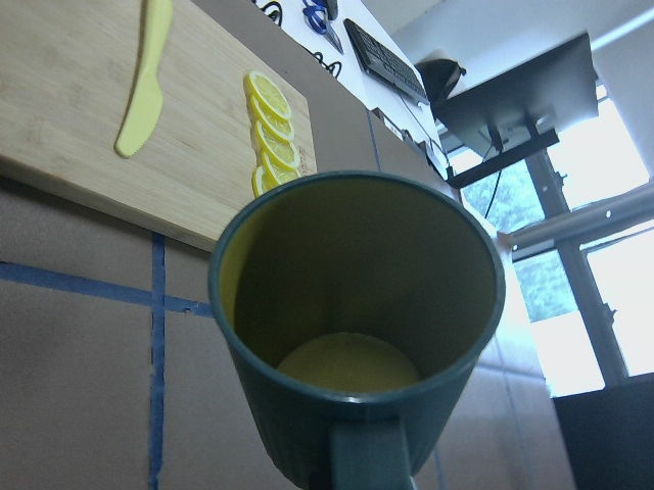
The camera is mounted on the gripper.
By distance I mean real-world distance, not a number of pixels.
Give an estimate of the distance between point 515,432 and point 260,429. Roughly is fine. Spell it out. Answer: eighty-four centimetres
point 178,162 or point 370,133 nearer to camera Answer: point 178,162
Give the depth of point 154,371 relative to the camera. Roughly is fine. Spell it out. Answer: twenty-eight centimetres
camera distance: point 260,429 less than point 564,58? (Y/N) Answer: Y
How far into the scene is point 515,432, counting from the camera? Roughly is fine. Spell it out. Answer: eighty-five centimetres
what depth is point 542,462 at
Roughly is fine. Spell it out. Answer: ninety-three centimetres
